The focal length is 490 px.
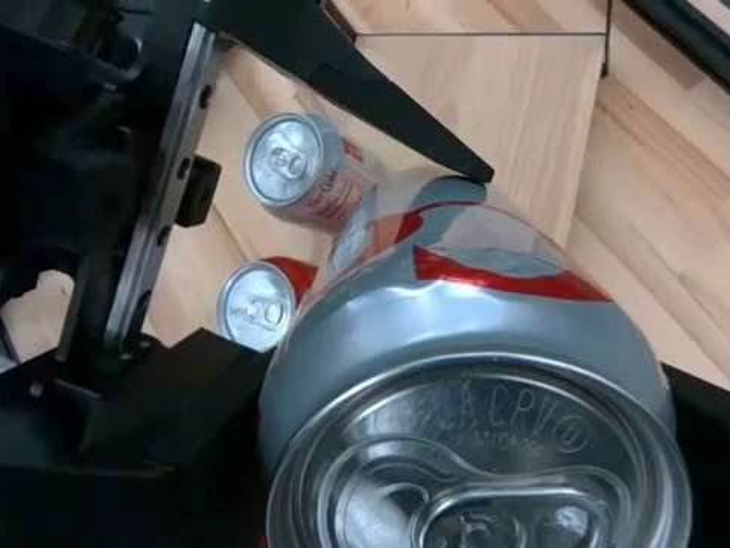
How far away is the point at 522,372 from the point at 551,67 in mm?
340

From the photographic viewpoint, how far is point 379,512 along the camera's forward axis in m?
0.068

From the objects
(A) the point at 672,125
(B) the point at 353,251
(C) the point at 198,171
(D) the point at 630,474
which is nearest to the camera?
(D) the point at 630,474

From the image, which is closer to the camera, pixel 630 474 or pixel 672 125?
pixel 630 474

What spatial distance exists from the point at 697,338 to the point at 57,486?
0.378 metres

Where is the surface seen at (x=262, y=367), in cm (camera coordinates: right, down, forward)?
(-1.9, 1.7, 9.3)

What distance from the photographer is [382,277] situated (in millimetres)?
73

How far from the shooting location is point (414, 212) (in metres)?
0.101

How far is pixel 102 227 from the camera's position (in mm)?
125

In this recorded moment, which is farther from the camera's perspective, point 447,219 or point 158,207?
point 158,207

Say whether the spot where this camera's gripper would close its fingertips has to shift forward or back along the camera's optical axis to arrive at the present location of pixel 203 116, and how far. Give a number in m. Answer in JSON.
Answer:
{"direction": "forward", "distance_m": 0.028}

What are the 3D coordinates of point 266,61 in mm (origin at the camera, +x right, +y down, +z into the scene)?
(-23, -51, 121)

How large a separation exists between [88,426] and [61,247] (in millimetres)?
45

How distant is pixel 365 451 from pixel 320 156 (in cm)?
22.5

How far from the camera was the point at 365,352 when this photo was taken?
66 millimetres

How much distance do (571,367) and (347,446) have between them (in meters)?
0.031

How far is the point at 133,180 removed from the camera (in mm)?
129

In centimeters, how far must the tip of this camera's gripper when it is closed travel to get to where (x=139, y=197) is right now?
9.3

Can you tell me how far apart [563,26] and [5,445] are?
42.9 cm

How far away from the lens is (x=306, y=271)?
0.289 m

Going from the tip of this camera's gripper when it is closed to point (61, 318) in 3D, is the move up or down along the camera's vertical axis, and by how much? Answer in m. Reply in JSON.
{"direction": "down", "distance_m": 0.034}

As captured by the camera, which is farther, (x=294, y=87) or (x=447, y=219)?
(x=294, y=87)

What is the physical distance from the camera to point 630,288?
342mm

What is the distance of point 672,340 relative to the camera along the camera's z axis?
32.7 centimetres

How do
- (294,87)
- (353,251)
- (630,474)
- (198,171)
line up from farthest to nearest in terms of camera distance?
(294,87) > (198,171) > (353,251) > (630,474)

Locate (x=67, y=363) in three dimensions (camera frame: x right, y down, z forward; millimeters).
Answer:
(-80, 24, 140)

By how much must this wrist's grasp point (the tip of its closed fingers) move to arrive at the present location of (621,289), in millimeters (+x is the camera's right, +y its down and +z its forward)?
(168, -7, 237)
